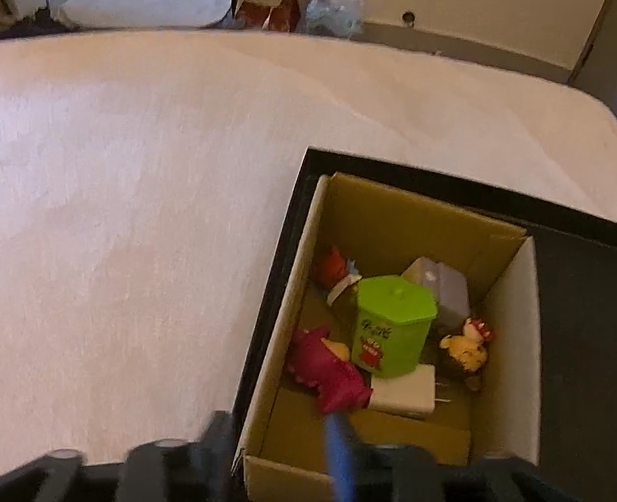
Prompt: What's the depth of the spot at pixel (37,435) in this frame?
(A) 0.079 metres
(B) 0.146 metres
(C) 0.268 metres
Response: C

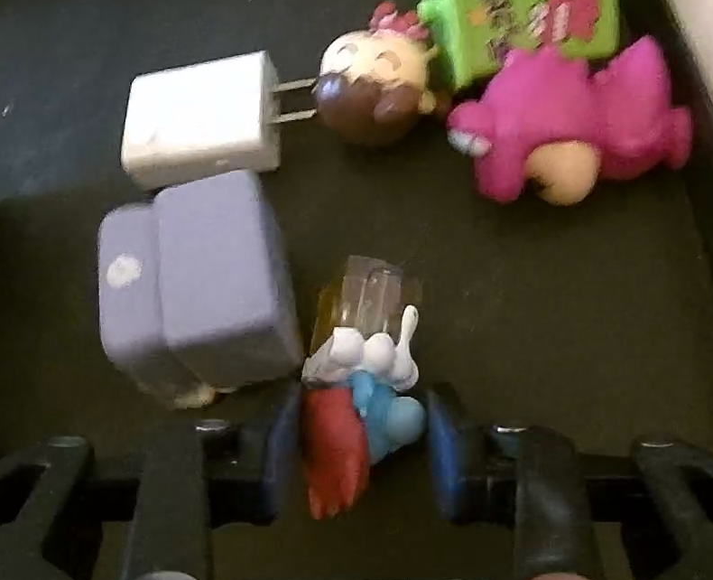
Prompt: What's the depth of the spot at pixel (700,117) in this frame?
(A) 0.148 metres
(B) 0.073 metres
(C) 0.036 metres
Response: A

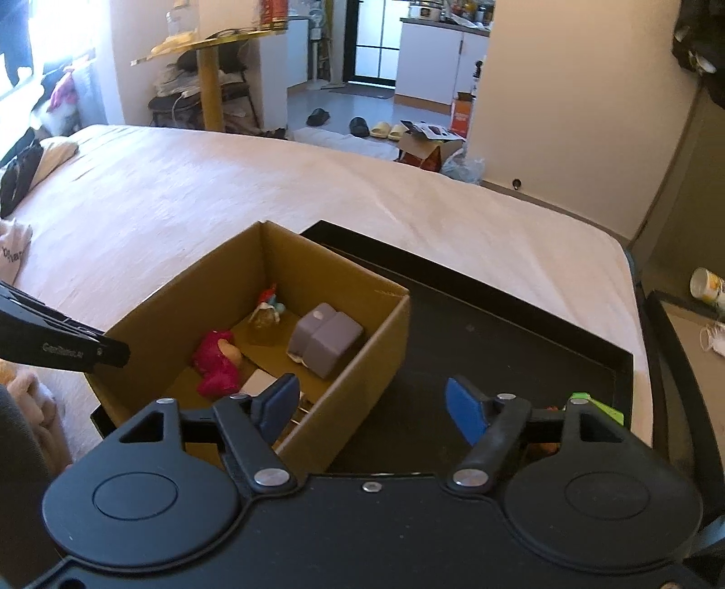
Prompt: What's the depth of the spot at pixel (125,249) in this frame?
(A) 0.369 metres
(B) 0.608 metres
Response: A

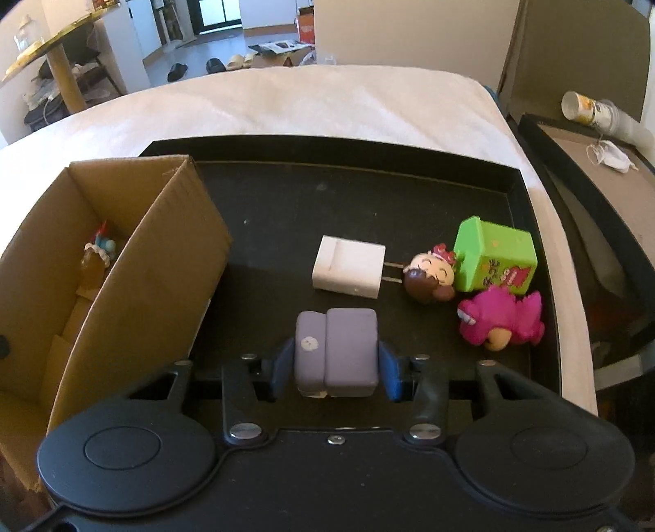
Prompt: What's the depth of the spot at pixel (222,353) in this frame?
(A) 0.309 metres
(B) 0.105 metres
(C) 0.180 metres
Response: C

